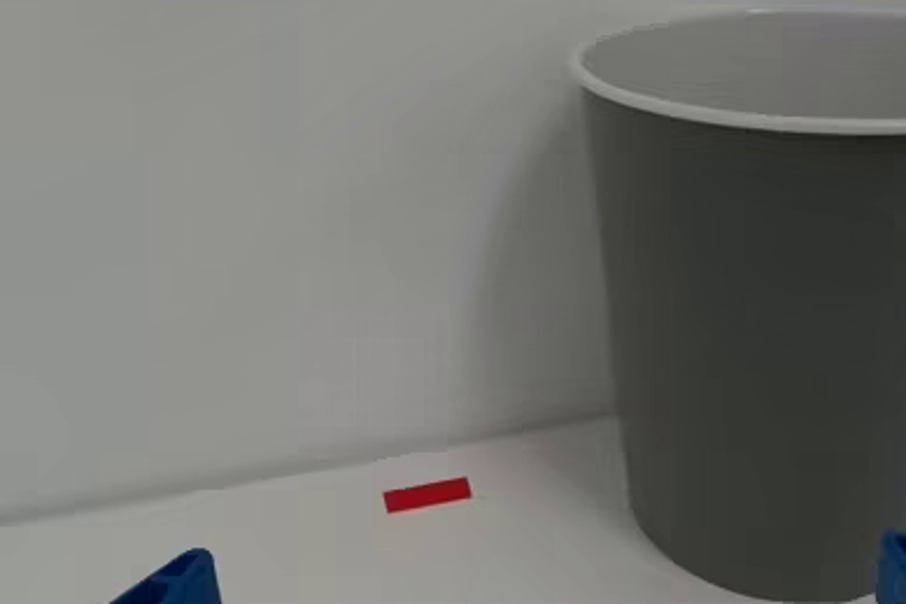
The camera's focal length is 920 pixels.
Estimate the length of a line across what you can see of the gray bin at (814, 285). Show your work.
Actual size ≈ 28.4 cm
Edge pixels: (840, 12), (840, 598)
Apparent size = 598 - 12 = 586 px
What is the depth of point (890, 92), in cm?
45.7
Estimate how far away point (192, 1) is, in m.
0.399
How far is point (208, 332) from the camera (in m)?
0.466
